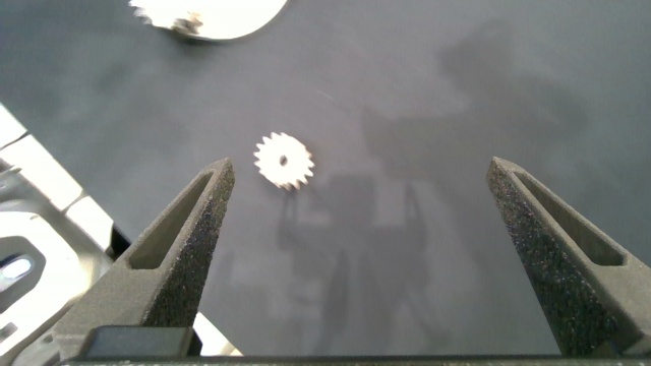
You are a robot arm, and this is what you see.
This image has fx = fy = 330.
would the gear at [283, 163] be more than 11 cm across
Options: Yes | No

No

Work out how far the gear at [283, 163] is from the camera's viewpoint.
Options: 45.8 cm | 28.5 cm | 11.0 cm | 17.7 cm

28.5 cm

